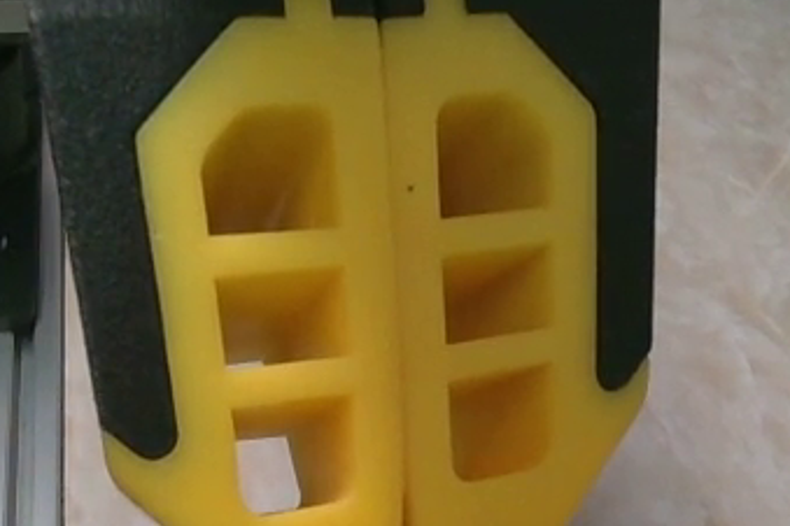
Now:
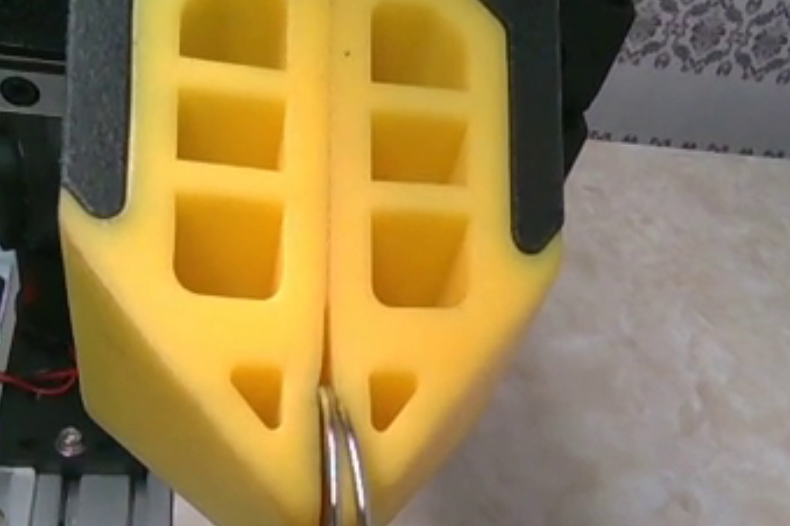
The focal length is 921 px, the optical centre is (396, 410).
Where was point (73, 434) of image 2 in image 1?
out of view
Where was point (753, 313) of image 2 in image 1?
[696, 156]
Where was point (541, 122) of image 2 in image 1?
moved
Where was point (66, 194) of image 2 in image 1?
moved
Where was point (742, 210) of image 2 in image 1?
[689, 44]
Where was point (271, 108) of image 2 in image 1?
moved
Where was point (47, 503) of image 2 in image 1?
out of view
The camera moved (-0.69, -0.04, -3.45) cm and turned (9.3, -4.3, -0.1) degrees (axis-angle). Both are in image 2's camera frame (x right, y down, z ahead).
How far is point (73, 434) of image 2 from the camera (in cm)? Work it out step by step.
In image 1: out of view, so can't triangulate
Depth by eye ~ 42.7 cm
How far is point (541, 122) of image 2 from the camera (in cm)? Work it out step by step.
In image 1: it moved, so can't triangulate
Depth by eye ~ 9.8 cm
